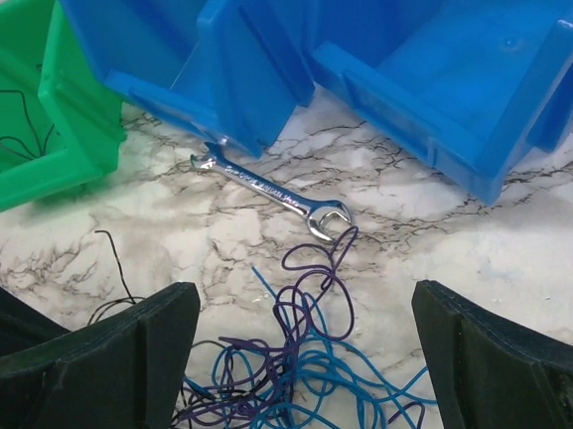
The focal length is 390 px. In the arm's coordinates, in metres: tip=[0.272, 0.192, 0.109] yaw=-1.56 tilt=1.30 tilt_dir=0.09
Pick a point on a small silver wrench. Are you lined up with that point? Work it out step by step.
Small silver wrench: pixel (319, 213)
Spot straight below the gripper: (358, 334)
Offset right in the picture ≈ -0.021 m
Offset up in the picture ≈ 0.081 m
Picture right, in the arm's axes = (cos(yaw), sin(yaw)) = (cos(-1.56), sin(-1.56)) = (0.011, -1.000)
Picture up, in the arm's axes = (-sin(yaw), cos(yaw)) = (1.000, 0.011)
Move = offset right × picture right + offset up × picture up = -0.021 × (0.011, -1.000) + 0.081 × (1.000, 0.011) = (0.081, 0.022) m
Target = tip + move = (0.272, 0.192) + (0.081, 0.022) = (0.353, 0.214) m
Distance to move = √(0.081² + 0.022²) = 0.084 m
Lined up (within 0.02 m)? 0.084 ≥ 0.02, so no
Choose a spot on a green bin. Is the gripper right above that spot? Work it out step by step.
Green bin: pixel (63, 134)
Spot straight below the gripper: (358, 334)
Offset right in the picture ≈ -0.204 m
Offset up in the picture ≈ 0.150 m
Picture right, in the arm's axes = (cos(yaw), sin(yaw)) = (cos(-1.56), sin(-1.56)) = (0.011, -1.000)
Picture up, in the arm's axes = (-sin(yaw), cos(yaw)) = (1.000, 0.011)
Move = offset right × picture right + offset up × picture up = -0.204 × (0.011, -1.000) + 0.150 × (1.000, 0.011) = (0.148, 0.206) m
Target = tip + move = (0.272, 0.192) + (0.148, 0.206) = (0.420, 0.398) m
Distance to move = √(0.148² + 0.206²) = 0.254 m
Lined up (within 0.02 m)? 0.254 ≥ 0.02, so no
